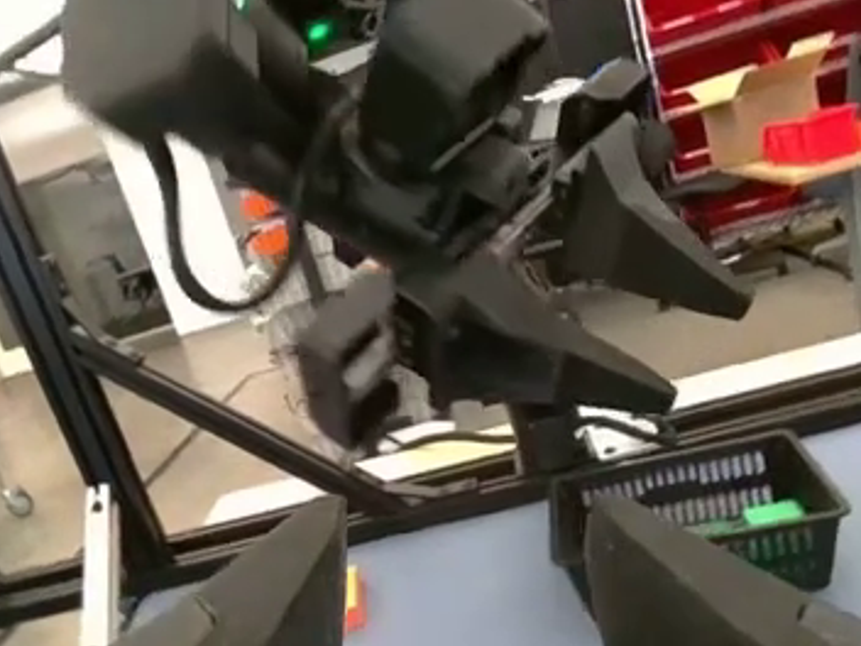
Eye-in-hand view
What's the depth to the black tray @ x=717, y=507? Answer in centimeters.
About 49.2 centimetres
What lateral offset do the fingertips have to make up to be aligned with the black tray @ x=717, y=507? Answer in centimeters.
19.4 centimetres to the right
